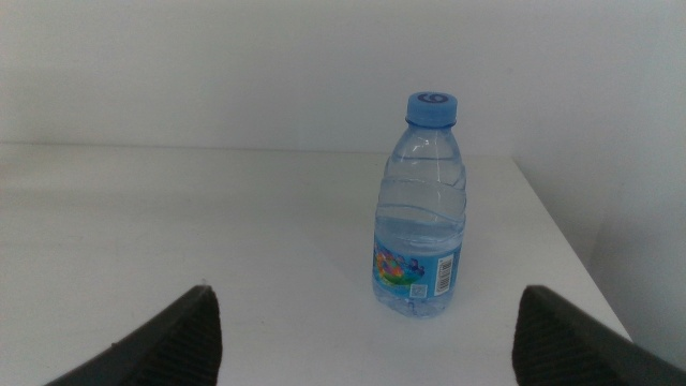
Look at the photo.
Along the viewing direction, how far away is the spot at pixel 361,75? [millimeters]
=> 601 millimeters
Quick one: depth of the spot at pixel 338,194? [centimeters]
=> 55.4 centimeters
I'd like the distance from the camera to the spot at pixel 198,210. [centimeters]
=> 50.9 centimeters
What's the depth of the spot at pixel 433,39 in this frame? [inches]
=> 22.7 inches
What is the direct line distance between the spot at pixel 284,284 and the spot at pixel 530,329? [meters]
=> 0.318 meters
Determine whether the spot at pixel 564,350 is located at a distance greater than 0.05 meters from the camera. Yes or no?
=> Yes
